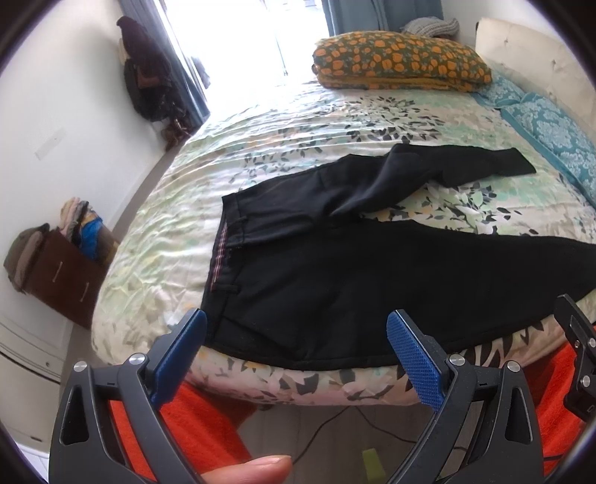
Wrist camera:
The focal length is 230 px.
Question: How far does the surface at column 270, row 394 sit from the surface at column 424, row 127 in mm? A rough figure will do. Answer in JSON.
Answer: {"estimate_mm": 830}

Question: The surface at column 424, row 127 closer than the surface at column 278, row 386? Answer in JSON.
Answer: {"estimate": false}

Question: I'd like to know the distance between the surface at column 309, row 240 and the surface at column 233, row 267. Answer in mm. A rough figure will do. Answer in JSON.
Answer: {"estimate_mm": 136}

Question: So which is further, the surface at column 214, row 78 or the surface at column 309, row 240? Answer in JSON.
Answer: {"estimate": "surface at column 214, row 78"}

Question: what is distance of the surface at column 270, row 394 to the camera
Answer in mm. A rough figure will do. Answer in JSON.
Answer: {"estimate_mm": 263}

Question: distance the surface at column 272, row 258 and the surface at column 214, row 78
Answer in mm. A rough figure will do. Answer in JSON.
Answer: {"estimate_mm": 3425}

Question: please estimate depth for the surface at column 233, row 267
Answer in mm. A rough figure will do. Answer in JSON.
Answer: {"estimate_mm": 380}

